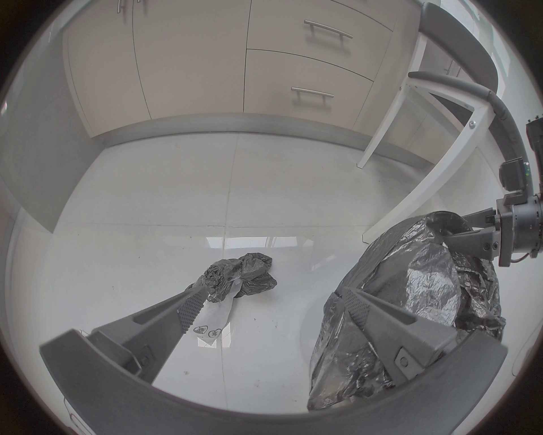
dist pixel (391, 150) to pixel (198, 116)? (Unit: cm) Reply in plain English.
Roughly 98.7 centimeters in a straight line.
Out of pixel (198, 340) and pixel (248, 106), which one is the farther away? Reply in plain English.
Pixel (248, 106) is deeper.
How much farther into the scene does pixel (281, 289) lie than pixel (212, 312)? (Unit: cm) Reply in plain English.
9.5 centimeters, approximately.
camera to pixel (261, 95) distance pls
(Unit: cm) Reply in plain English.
I'd estimate 41.1 centimeters.
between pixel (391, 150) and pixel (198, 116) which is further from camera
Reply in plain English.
Farther: pixel (391, 150)
